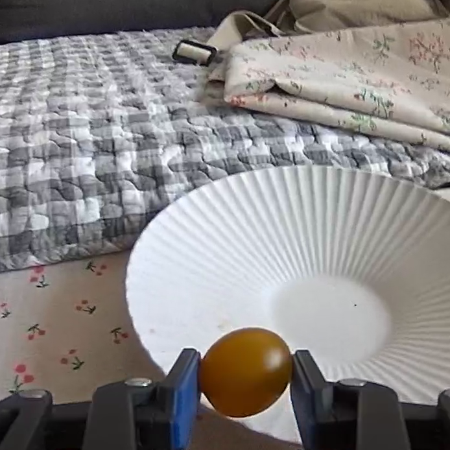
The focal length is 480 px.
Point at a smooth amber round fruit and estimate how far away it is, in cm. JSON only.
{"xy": [247, 368], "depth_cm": 13.8}
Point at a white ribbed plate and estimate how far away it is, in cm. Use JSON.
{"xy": [373, 275], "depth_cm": 29.1}
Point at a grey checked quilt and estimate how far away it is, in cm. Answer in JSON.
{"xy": [38, 152], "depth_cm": 31.8}
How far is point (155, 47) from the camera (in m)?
0.61
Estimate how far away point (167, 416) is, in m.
0.10
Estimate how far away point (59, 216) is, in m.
0.30
